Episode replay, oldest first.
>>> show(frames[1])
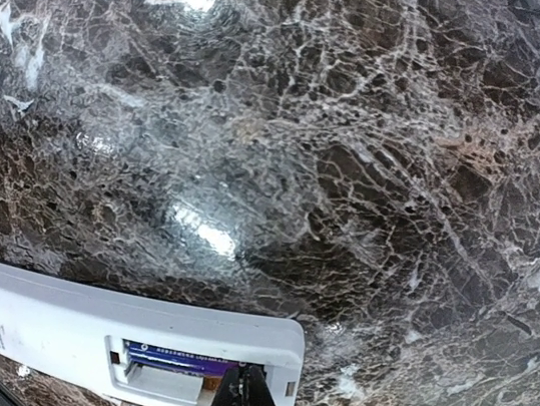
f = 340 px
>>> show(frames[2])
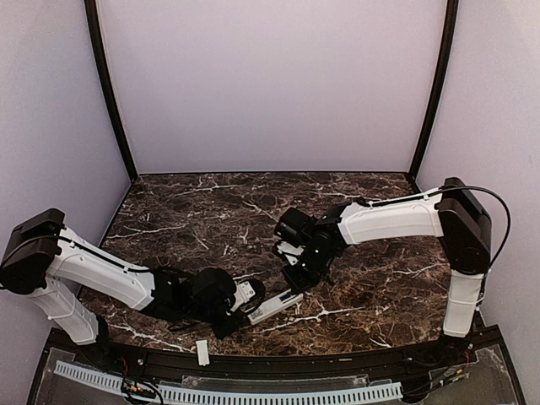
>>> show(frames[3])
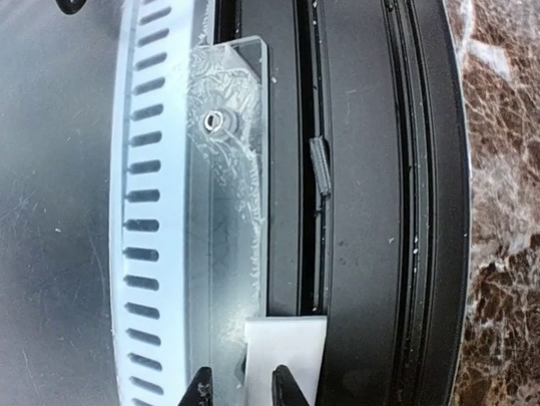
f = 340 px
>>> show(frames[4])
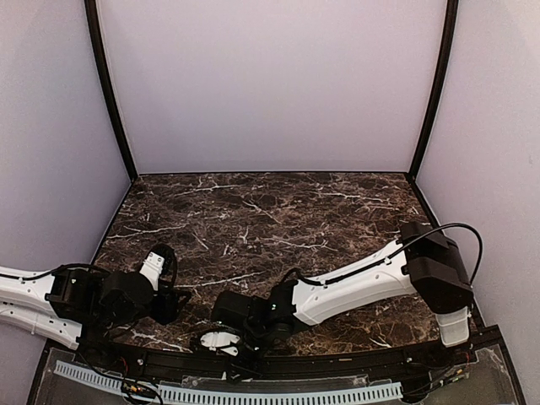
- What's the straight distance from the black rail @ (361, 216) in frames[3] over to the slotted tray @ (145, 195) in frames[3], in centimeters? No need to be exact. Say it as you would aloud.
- Eight centimetres
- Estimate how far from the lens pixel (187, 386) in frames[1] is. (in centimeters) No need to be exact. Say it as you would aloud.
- Ten centimetres
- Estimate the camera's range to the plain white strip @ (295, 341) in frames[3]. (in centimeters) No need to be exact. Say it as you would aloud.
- Ten centimetres
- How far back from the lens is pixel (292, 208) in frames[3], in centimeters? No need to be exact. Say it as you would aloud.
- Ten centimetres
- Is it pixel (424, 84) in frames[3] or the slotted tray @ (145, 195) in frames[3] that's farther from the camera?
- The slotted tray @ (145, 195) in frames[3]
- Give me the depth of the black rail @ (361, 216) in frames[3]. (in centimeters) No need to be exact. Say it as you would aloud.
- Nine centimetres
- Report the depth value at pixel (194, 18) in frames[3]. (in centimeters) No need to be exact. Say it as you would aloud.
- Twelve centimetres
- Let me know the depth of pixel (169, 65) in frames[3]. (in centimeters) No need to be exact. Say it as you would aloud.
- Twelve centimetres
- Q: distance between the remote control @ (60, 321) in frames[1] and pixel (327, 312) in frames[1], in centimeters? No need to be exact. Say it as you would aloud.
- Nine centimetres
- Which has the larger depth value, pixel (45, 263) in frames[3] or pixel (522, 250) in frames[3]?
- Pixel (45, 263) in frames[3]
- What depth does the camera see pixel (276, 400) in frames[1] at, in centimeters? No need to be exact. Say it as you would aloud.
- Nine centimetres
